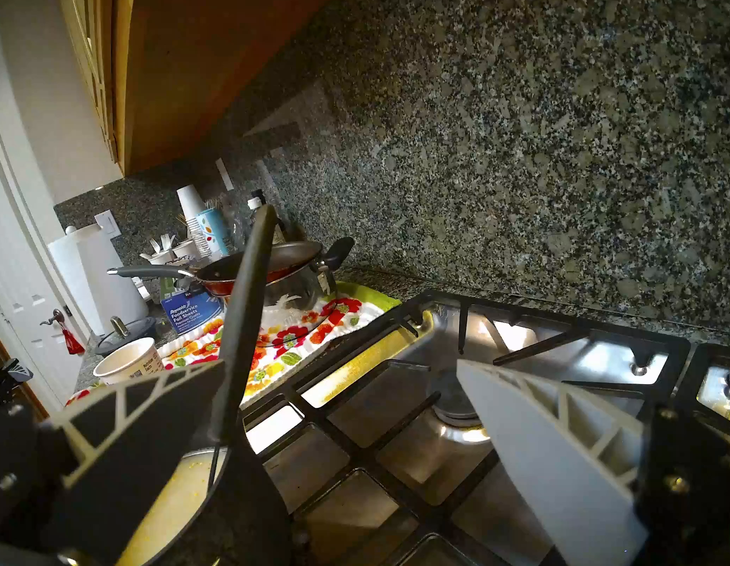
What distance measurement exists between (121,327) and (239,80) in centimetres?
60.6

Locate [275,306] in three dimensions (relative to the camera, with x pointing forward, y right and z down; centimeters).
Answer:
(51.0, -13.4, 3.6)

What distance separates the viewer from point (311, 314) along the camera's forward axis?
1.784 feet

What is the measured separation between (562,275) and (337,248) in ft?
1.000

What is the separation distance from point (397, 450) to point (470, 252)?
0.991 ft

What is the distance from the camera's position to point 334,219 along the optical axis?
0.715 metres

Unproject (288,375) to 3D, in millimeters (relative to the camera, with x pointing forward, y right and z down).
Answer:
(425, -95, 117)

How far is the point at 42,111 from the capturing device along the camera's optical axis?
42.79 inches

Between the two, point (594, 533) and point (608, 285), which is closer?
point (594, 533)

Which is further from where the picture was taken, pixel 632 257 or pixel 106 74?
pixel 106 74

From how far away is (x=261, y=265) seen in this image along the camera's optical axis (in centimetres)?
15.8

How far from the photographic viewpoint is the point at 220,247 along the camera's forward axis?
101.0 centimetres

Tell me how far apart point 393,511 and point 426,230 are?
1.289ft

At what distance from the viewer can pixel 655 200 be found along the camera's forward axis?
27.7 cm

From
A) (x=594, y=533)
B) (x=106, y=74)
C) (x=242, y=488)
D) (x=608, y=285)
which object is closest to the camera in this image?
(x=594, y=533)

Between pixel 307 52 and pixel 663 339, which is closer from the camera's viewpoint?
pixel 663 339

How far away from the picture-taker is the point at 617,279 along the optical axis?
1.111 ft

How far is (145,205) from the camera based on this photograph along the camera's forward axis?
138.2cm

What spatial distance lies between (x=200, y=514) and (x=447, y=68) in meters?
0.450

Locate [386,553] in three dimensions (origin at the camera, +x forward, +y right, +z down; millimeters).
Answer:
(196, 15, 168)

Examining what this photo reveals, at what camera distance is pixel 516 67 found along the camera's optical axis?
1.029 ft

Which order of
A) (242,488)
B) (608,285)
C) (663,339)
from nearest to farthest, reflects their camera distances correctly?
(242,488)
(663,339)
(608,285)

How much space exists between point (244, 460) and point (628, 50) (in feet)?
1.324
